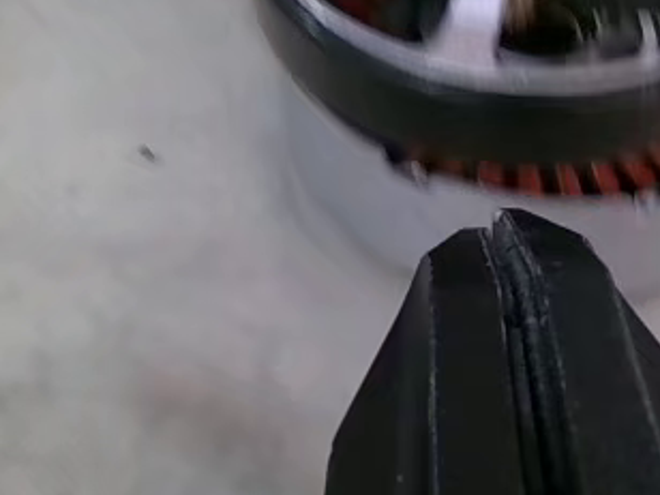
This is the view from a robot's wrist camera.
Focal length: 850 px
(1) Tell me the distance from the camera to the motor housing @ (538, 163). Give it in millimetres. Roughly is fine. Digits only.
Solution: 111
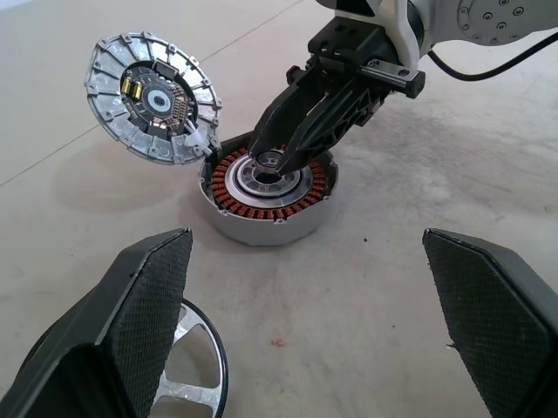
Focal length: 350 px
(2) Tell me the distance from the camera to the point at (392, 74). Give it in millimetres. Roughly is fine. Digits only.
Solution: 188
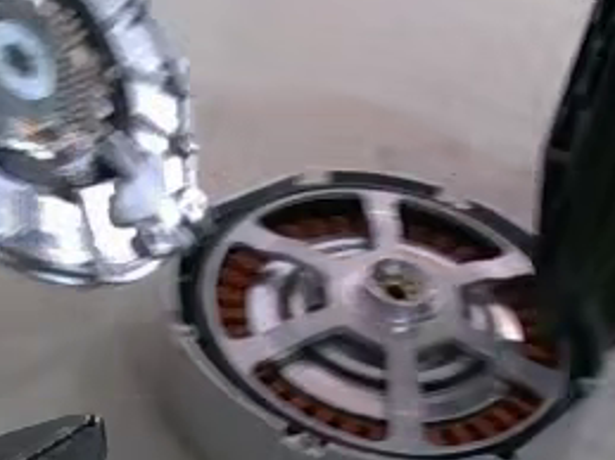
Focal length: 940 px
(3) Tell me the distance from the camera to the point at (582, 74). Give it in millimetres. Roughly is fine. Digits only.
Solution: 196
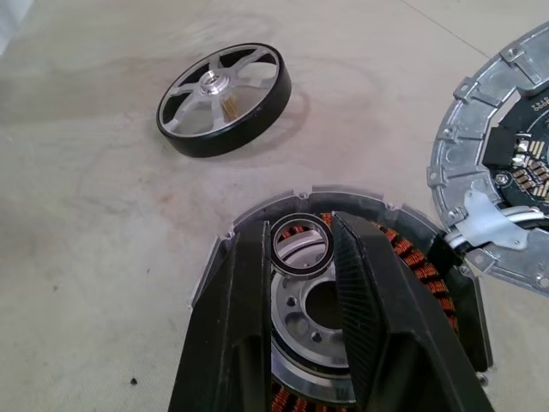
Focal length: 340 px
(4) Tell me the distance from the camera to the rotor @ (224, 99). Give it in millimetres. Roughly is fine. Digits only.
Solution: 193
